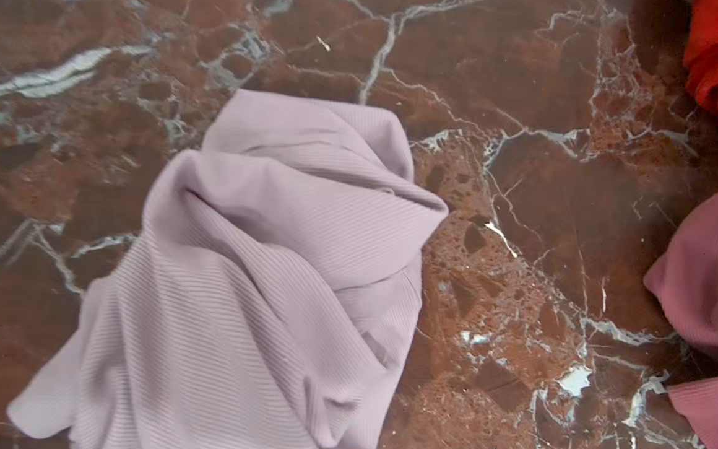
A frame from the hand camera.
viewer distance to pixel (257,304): 0.157 m
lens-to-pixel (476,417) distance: 0.236 m
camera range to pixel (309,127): 0.219 m
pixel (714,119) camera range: 0.318 m
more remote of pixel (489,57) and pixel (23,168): Pixel (489,57)
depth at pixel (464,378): 0.242 m
